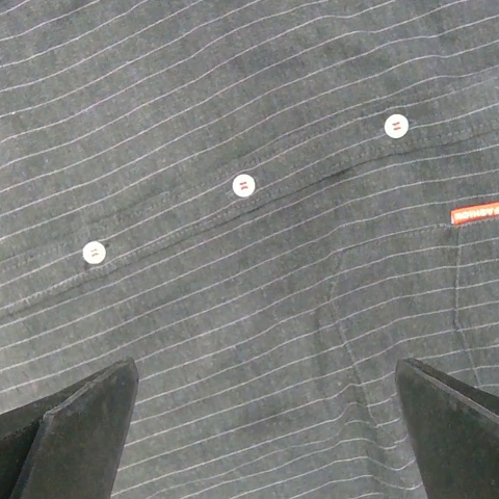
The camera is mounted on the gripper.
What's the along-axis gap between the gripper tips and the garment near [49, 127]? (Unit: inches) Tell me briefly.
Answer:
Roughly 5.6 inches.
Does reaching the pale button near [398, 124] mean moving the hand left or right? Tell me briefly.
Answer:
That's right.
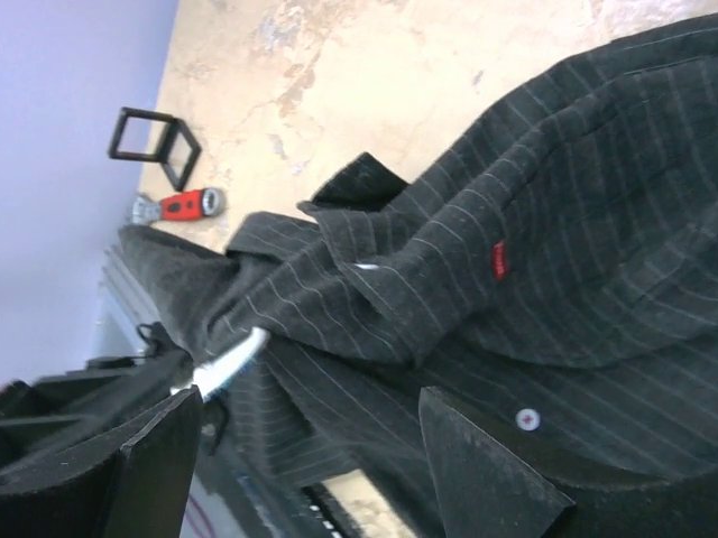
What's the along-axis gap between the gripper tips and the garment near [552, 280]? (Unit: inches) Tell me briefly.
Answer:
Roughly 4.0 inches.
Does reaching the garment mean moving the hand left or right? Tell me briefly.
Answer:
That's right.
